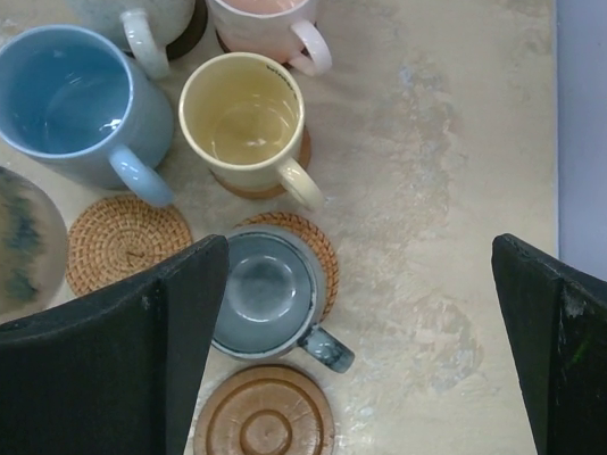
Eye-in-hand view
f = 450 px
If objects are stored in an array ordered by image column, with index 0 at the left, which gets index 0: the grey-blue cup near (273, 303) or the blue cup near (74, 104)?
1. the blue cup
2. the grey-blue cup
1. the blue cup
In photo terms, if a rope tied to the blue cup near (74, 104) is pulled rightwards, does the blue cup near (74, 104) move away from the centre or toward the centre?
1. away from the centre
2. toward the centre
2. toward the centre
